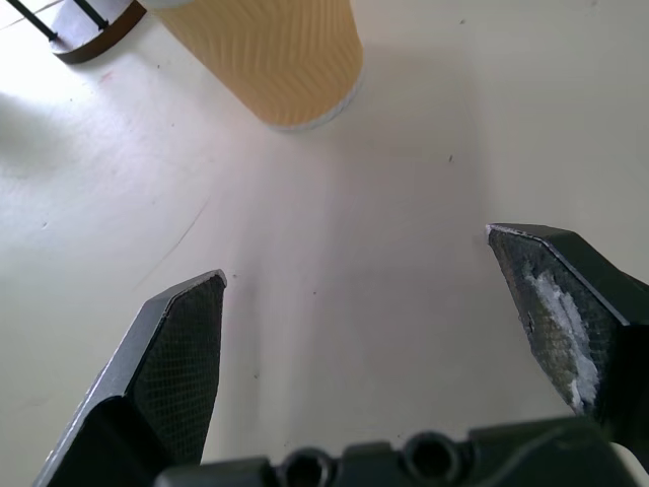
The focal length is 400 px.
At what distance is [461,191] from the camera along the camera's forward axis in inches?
4.82

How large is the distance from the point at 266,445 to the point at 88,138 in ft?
0.58

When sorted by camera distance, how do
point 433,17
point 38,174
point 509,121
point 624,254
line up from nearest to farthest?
point 624,254 < point 509,121 < point 433,17 < point 38,174

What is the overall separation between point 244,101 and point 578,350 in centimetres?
13.4

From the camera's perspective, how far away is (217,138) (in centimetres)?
17.0

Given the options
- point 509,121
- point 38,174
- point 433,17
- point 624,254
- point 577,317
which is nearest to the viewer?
point 577,317

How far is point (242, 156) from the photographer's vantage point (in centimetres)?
16.1

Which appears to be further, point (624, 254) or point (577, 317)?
point (624, 254)

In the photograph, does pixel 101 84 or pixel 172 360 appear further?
pixel 101 84

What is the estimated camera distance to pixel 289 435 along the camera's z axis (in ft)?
0.35

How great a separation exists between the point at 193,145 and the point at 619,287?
0.523 feet

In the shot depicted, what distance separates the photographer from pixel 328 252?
0.426ft

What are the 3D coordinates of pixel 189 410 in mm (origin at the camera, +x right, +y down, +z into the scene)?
(-24, 31, 74)

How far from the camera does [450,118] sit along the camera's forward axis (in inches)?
5.35

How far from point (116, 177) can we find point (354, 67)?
0.381 ft

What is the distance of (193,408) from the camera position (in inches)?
3.00

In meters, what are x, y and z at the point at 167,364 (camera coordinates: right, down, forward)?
(-0.027, 0.022, 0.070)

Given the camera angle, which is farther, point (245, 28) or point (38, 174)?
point (38, 174)

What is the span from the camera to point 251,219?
0.14 metres

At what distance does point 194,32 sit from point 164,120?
0.266ft

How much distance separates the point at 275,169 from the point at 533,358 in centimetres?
10.5

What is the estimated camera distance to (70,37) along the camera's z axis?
0.806 feet

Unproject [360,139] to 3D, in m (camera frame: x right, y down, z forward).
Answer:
(0.015, -0.037, 0.145)
